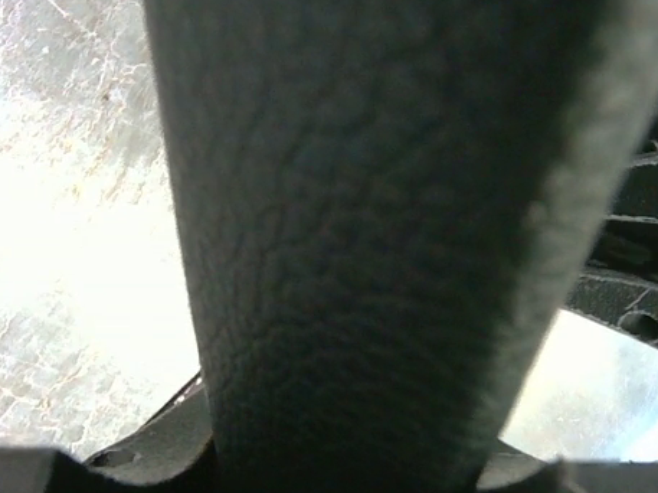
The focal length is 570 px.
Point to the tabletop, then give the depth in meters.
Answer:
[13, 212], 0.339 meters

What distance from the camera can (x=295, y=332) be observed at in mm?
63

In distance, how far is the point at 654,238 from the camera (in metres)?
0.154

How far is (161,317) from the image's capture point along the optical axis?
0.393 m

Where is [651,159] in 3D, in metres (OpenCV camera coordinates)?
(0.076, -0.020, 0.134)

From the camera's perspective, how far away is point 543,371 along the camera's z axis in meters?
0.557

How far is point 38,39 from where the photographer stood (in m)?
0.320

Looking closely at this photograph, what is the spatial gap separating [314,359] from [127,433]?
0.394 meters

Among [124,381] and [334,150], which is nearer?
[334,150]

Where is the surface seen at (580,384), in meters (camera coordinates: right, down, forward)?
(0.264, 0.144, 0.586)

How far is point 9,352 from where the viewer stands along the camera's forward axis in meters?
0.360

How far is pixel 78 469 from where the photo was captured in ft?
0.106

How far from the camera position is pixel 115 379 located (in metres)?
0.393

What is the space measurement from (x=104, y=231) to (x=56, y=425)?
0.144 m

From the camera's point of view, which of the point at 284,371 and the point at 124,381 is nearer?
the point at 284,371

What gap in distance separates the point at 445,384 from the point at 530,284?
14mm

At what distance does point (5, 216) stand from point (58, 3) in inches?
5.02
